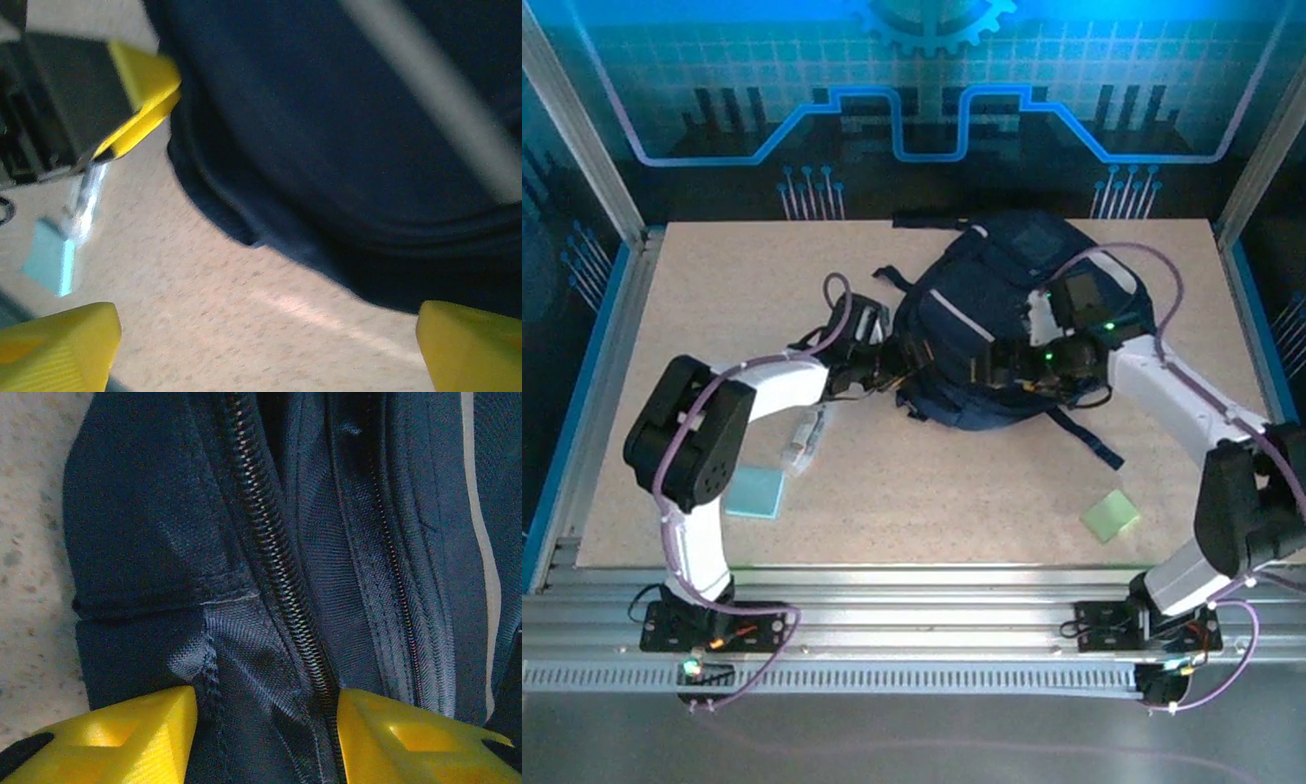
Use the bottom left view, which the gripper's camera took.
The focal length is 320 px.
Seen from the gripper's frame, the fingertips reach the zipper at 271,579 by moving 0.0 inches right, 1.5 inches up and 0.3 inches forward.
